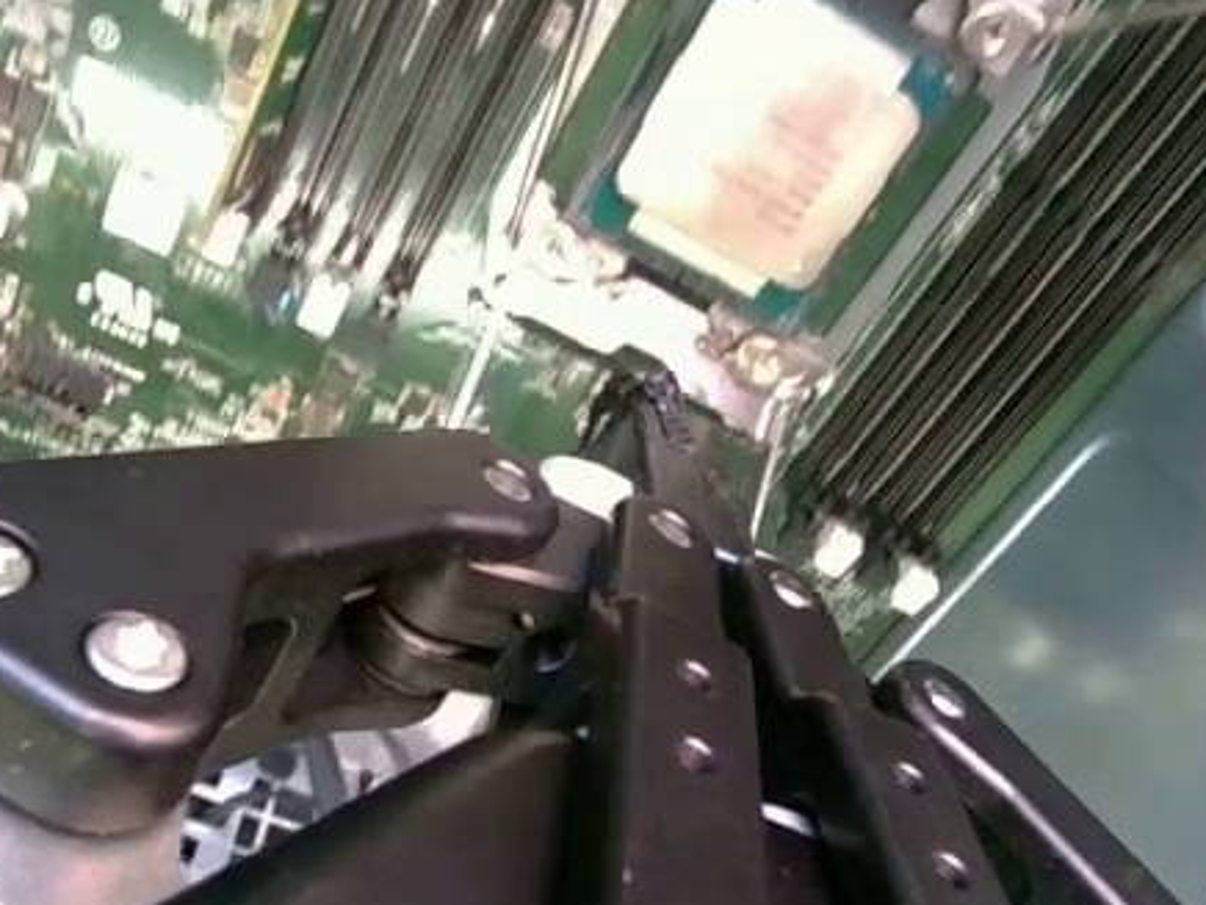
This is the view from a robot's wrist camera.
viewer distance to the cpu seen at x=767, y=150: 20 centimeters
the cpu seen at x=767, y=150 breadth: 4 centimeters
